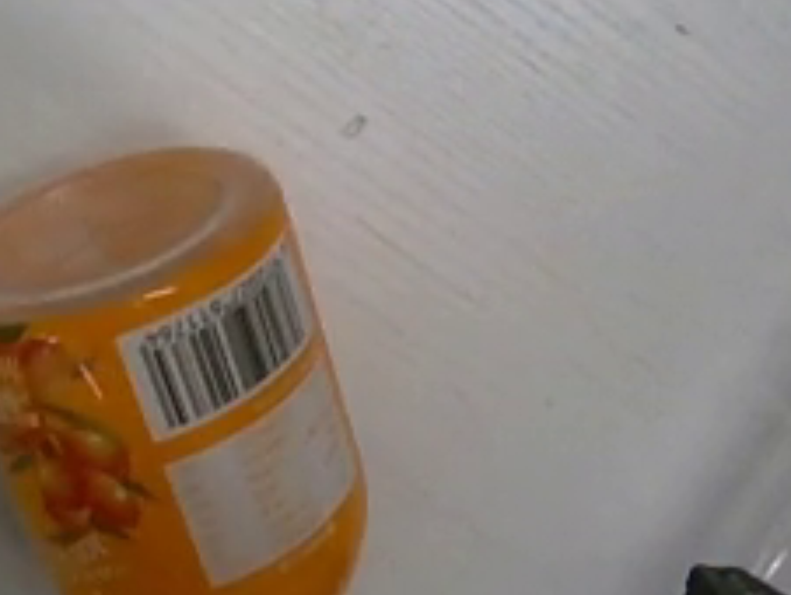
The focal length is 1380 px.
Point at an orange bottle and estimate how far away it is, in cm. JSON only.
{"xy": [124, 313], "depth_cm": 20.7}
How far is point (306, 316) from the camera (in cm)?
23.0
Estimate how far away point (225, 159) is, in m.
0.256
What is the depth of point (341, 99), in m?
0.282
